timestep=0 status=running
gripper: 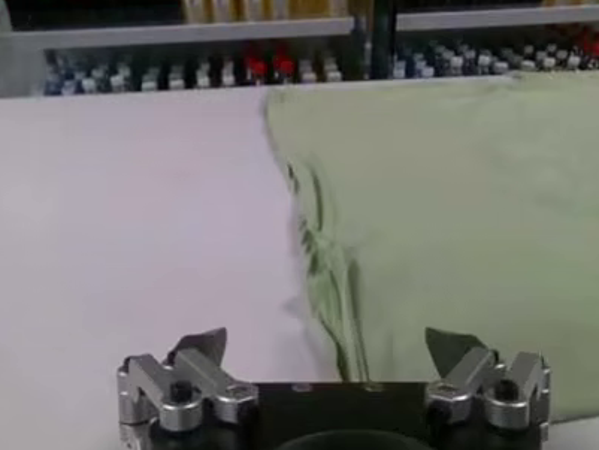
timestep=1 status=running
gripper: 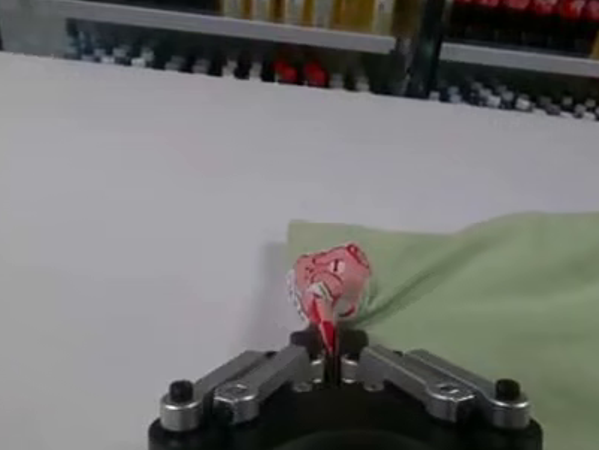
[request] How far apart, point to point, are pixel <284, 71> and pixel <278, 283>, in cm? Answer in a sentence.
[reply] Going straight from pixel <284, 71> to pixel <278, 283> covers 108.8 centimetres.
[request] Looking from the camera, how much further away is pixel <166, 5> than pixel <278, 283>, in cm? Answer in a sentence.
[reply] Behind pixel <278, 283>, at a greater camera distance, sits pixel <166, 5>, by 87.8 centimetres.
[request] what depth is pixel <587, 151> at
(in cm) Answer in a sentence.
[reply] The estimated depth of pixel <587, 151> from the camera is 48.7 centimetres.
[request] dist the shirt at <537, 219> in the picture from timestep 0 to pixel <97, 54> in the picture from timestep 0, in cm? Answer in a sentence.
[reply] A string stretched from the shirt at <537, 219> in the picture from timestep 0 to pixel <97, 54> in the picture from timestep 0 would measure 141.9 centimetres.
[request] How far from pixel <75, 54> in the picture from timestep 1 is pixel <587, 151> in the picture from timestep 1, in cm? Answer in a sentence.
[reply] A straight line from pixel <587, 151> in the picture from timestep 1 to pixel <75, 54> in the picture from timestep 1 would be 123.8 centimetres long.
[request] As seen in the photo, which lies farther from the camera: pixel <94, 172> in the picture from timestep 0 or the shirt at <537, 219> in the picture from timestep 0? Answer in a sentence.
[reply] Between pixel <94, 172> in the picture from timestep 0 and the shirt at <537, 219> in the picture from timestep 0, the object deeper in the scene is pixel <94, 172> in the picture from timestep 0.
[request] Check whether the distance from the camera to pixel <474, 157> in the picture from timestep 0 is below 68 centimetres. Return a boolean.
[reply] true
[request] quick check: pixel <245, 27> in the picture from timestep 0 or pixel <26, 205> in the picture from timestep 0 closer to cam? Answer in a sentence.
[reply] Comparing pixel <245, 27> in the picture from timestep 0 with pixel <26, 205> in the picture from timestep 0, the nearer to the camera is pixel <26, 205> in the picture from timestep 0.
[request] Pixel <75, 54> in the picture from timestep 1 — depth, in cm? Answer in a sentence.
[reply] The distance between the lens and pixel <75, 54> in the picture from timestep 1 is 127.9 centimetres.
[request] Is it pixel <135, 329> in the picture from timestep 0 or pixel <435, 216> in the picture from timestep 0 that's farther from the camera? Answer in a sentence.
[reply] Of the two, pixel <135, 329> in the picture from timestep 0 and pixel <435, 216> in the picture from timestep 0, the farther is pixel <435, 216> in the picture from timestep 0.
